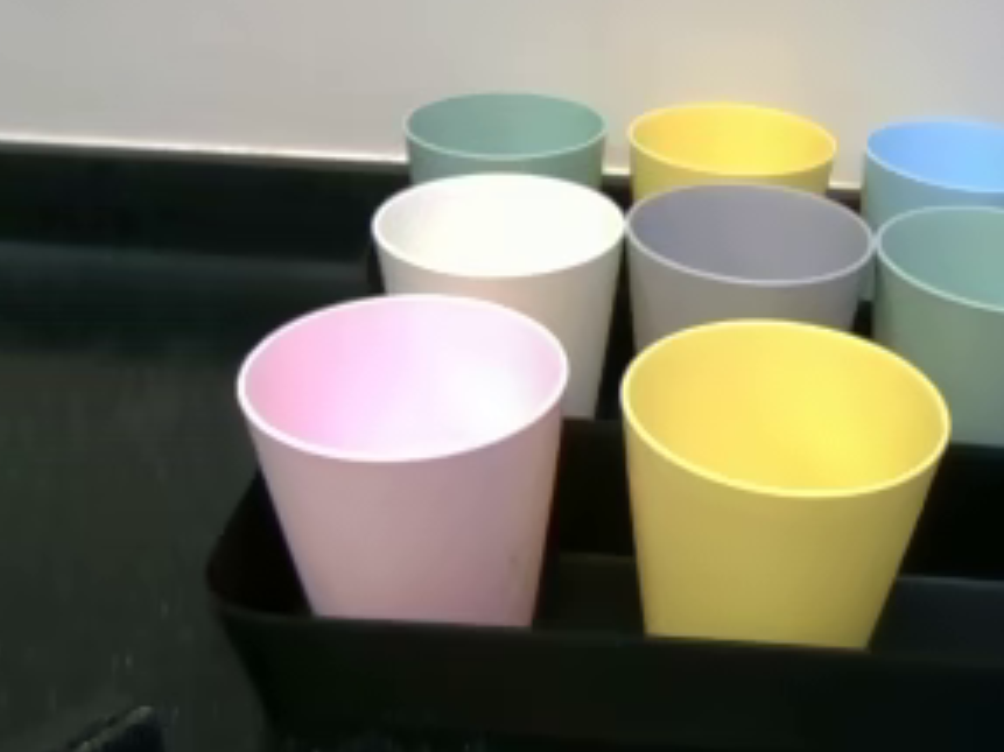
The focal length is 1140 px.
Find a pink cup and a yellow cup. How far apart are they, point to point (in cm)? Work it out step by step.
Pink cup: pixel (397, 386), depth: about 29.9 cm
Yellow cup: pixel (785, 417), depth: about 30.6 cm
Gap in the image plane: about 10.3 cm
Depth gap = 30.6 - 29.9 = 0.7 cm
Total distance = sqrt(gap in the image plane^2 + depth gap^2) = sqrt(10.3^2 + 0.7^2) = 10.3 cm
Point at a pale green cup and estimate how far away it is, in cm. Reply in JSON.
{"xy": [988, 250], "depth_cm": 37.2}
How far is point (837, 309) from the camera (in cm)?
33.8
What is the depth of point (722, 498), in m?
0.25
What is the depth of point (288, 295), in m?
0.50
